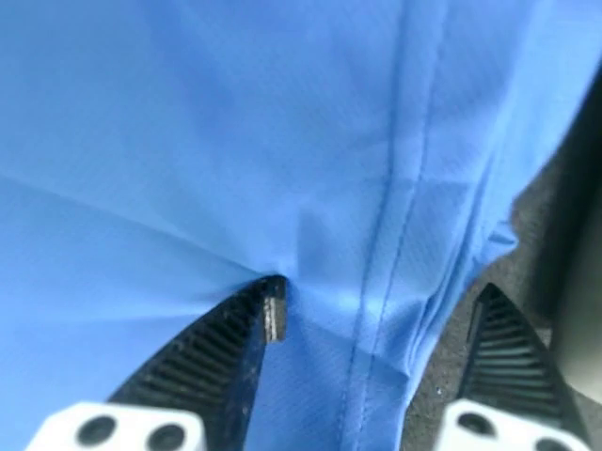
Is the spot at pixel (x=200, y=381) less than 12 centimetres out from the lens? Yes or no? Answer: Yes
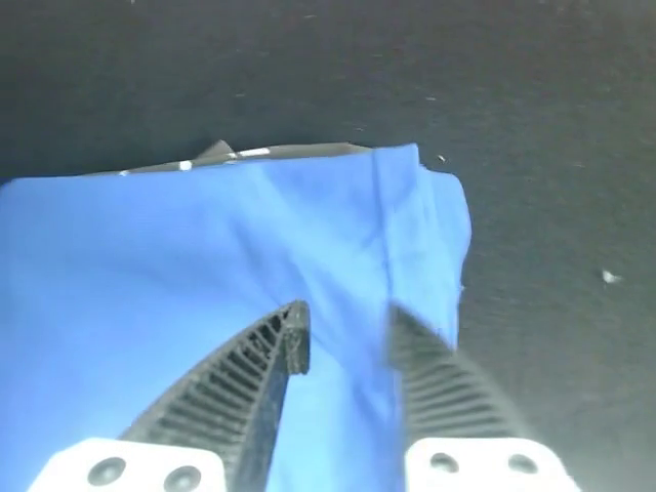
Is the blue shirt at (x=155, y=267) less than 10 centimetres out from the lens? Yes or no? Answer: No
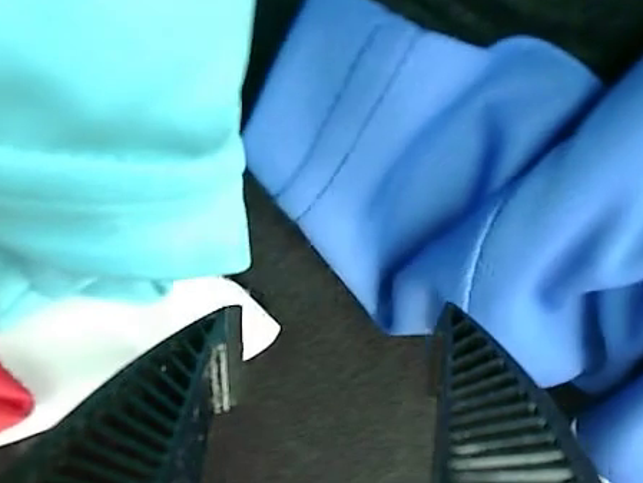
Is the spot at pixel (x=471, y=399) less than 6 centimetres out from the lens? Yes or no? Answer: No
